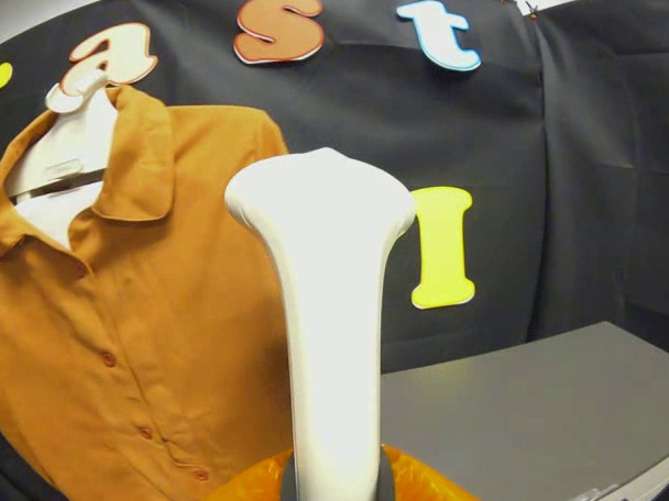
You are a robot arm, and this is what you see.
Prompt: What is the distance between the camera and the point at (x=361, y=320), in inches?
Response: 4.9 in

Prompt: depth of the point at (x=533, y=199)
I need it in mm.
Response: 828 mm

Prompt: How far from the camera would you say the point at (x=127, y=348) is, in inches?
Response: 10.5 in

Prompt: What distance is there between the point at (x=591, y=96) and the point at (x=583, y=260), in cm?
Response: 52.7 cm

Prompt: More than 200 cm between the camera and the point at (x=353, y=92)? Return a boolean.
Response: False

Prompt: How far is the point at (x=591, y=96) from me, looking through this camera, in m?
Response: 0.692 m

